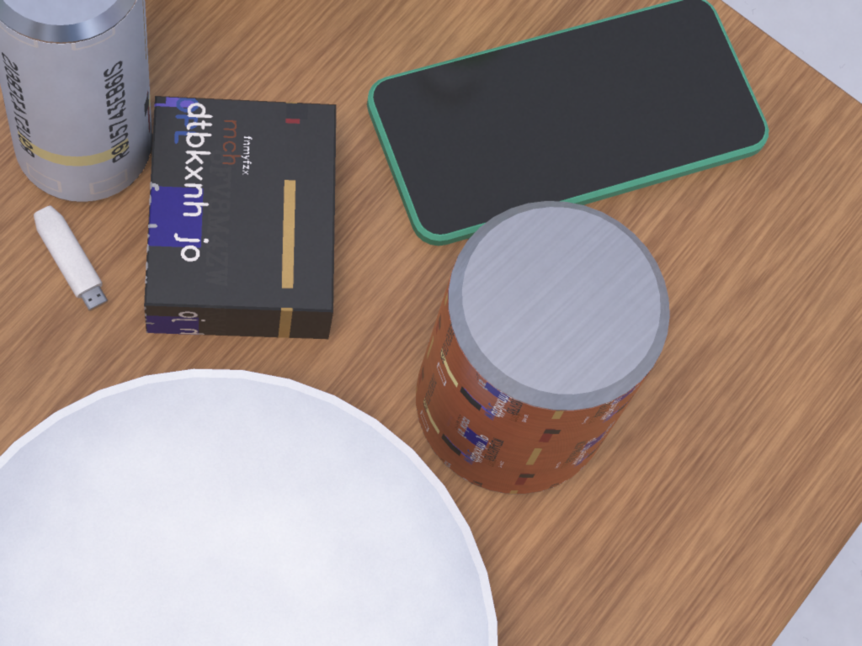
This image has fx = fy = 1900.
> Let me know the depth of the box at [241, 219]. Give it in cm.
approximately 70.6 centimeters
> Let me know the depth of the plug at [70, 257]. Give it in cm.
approximately 71.9 centimeters
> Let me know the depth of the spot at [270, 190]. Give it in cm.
approximately 71.2 centimeters
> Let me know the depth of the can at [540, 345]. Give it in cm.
approximately 61.6 centimeters
